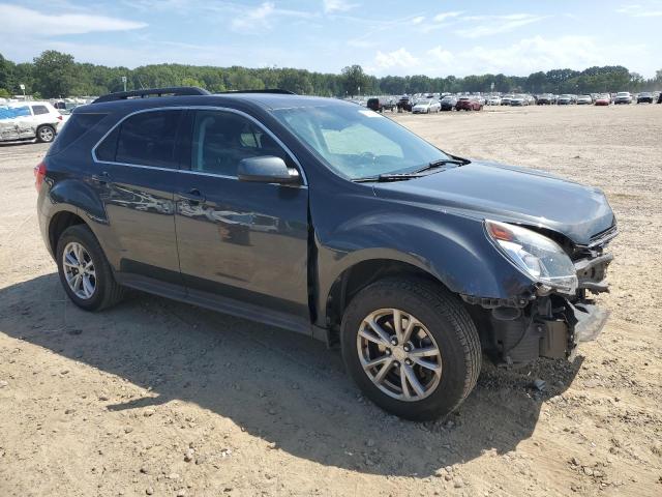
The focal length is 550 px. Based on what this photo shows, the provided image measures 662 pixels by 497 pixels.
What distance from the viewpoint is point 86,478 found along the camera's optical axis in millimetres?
2902

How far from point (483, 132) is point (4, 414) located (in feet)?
85.0

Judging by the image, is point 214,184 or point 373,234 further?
point 214,184

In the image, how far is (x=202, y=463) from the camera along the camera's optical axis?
3.00 meters

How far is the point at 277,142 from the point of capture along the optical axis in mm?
3750

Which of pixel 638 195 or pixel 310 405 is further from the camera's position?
pixel 638 195

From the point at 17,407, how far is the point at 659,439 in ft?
13.0

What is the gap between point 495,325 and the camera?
309 centimetres

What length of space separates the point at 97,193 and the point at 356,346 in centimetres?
278

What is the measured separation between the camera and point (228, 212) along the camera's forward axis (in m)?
3.84

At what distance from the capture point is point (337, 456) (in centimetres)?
304

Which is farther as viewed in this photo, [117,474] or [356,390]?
[356,390]

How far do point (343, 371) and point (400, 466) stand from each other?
3.61 ft

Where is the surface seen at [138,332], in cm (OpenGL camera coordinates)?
(-165, -72, -468)

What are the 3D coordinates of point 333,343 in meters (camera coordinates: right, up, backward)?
(0.02, -0.64, -3.68)

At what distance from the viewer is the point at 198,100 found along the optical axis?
168 inches

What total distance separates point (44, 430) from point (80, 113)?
3.04m

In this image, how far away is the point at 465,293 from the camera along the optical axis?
2881mm

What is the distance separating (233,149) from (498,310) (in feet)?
7.18

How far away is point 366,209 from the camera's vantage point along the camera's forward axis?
3.34 metres

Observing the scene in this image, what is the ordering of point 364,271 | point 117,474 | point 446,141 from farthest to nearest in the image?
point 446,141 → point 364,271 → point 117,474

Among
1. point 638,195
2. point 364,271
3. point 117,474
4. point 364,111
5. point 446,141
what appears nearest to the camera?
point 117,474

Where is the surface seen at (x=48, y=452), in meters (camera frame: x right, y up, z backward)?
(-1.62, -1.17, -3.12)
